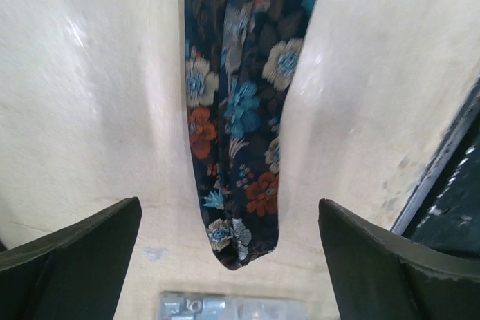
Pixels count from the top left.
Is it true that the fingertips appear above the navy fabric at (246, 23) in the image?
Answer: no
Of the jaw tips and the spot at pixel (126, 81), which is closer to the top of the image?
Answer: the spot at pixel (126, 81)
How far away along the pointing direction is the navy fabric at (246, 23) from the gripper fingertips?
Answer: 5.0 cm
